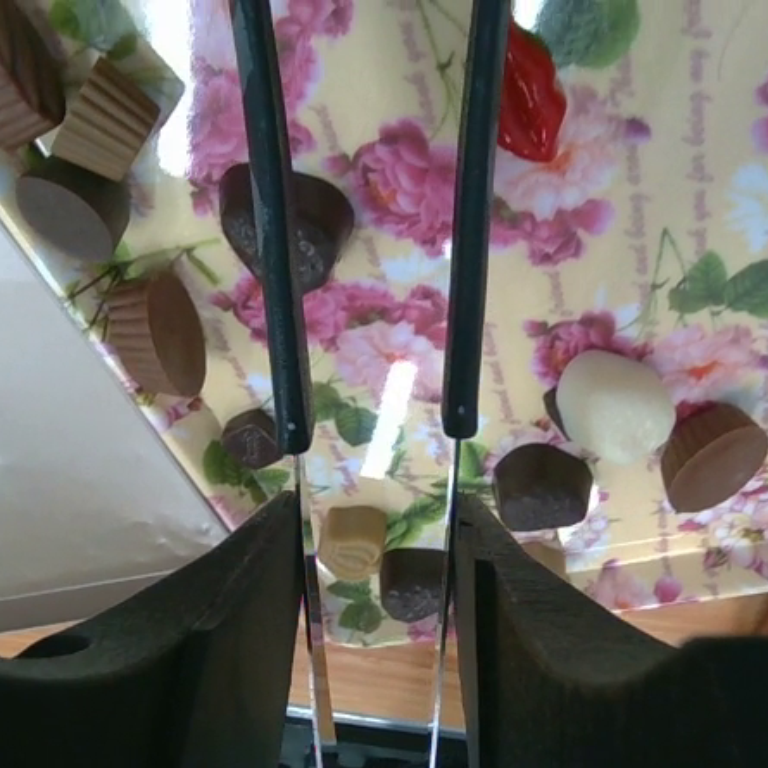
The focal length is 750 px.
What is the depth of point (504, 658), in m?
0.075
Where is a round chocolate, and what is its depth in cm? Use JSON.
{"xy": [717, 449], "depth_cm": 21.7}
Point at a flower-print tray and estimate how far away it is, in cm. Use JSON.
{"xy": [722, 240], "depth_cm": 18.9}
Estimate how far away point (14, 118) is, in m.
0.155
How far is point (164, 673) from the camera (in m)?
0.063
